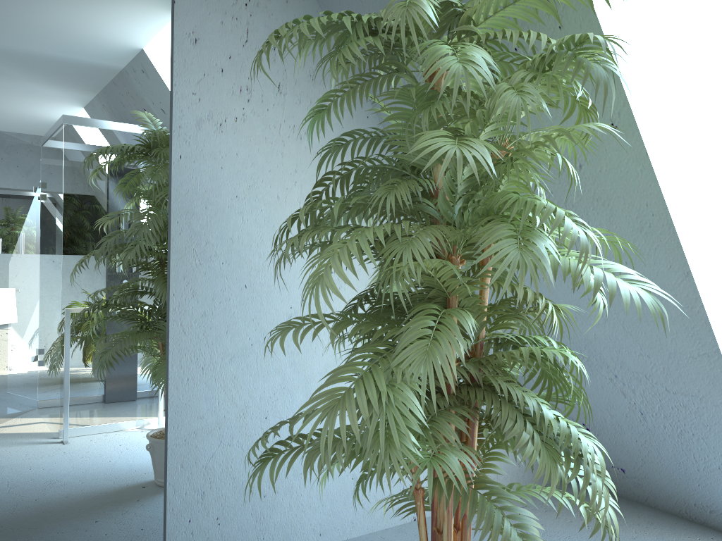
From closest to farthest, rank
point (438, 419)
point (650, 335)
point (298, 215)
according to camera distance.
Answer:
point (438, 419)
point (298, 215)
point (650, 335)

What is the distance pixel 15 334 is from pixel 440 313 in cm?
140

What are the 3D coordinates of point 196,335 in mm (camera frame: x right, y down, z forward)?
(-597, 237, 2268)

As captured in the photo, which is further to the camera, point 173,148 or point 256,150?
point 256,150

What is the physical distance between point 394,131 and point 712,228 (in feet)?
4.30

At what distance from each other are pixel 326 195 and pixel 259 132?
0.85m

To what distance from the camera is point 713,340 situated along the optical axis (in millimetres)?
2175

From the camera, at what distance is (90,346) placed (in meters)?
2.08

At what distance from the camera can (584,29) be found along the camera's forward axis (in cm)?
181

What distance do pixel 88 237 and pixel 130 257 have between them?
150mm

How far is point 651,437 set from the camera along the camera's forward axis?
2.74 metres

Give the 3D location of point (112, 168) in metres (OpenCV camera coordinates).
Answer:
(-0.84, -0.35, 2.11)

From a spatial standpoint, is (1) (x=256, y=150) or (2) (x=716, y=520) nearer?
(1) (x=256, y=150)

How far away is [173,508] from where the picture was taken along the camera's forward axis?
7.32 ft

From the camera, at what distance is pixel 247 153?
2.37m

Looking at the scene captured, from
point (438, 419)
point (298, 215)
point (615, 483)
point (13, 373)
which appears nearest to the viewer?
point (438, 419)

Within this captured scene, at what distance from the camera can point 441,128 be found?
1.47 metres

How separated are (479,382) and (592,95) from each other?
3.28 feet

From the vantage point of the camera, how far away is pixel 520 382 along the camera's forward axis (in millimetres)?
3213

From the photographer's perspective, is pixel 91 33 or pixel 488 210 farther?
pixel 91 33

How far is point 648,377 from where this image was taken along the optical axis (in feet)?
8.27

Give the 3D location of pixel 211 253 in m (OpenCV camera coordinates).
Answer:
(-0.55, -0.06, 2.30)

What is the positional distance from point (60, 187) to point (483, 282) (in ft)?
4.59
